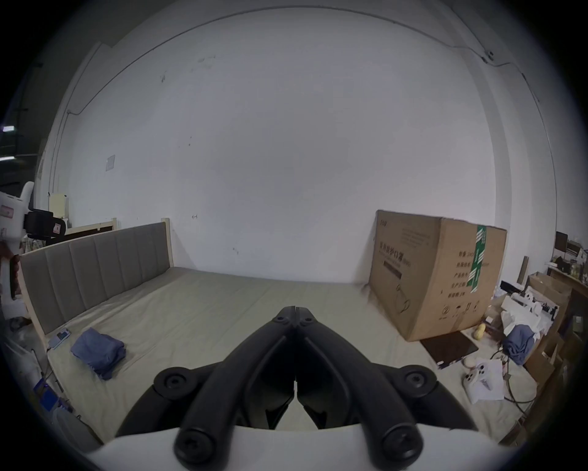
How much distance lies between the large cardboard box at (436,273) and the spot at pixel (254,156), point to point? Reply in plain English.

Somewhere around 45 inches.

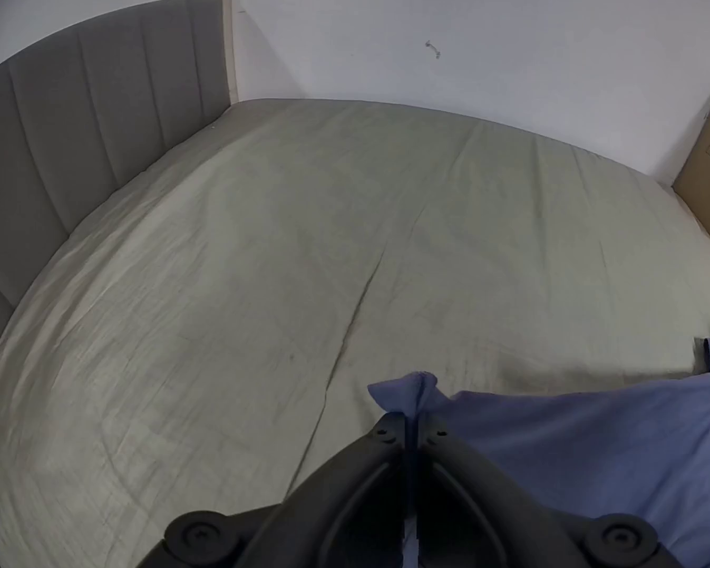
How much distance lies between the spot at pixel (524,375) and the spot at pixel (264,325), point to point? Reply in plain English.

Somewhere around 9 inches.

